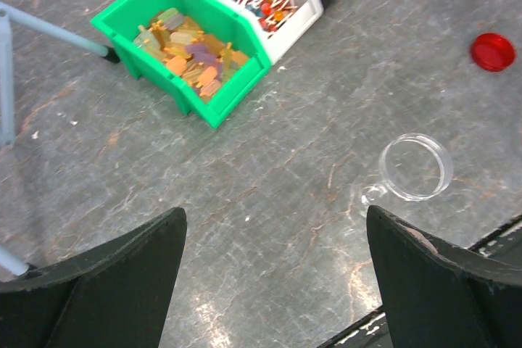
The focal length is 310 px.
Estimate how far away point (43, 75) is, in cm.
41.9
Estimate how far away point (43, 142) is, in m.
0.389
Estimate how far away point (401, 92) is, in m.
0.447
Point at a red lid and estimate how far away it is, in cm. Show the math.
Position in the image: (492, 51)
Edges: (475, 39), (510, 65)
Apparent span = √((510 − 475)² + (65 − 39)²) = 44 px
Physical span ≈ 6.4 cm
Depth = focal length × physical span ÷ apparent span = 310 × 6.4 ÷ 44 = 45.1 cm
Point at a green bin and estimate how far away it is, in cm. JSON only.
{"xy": [127, 14], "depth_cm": 38.3}
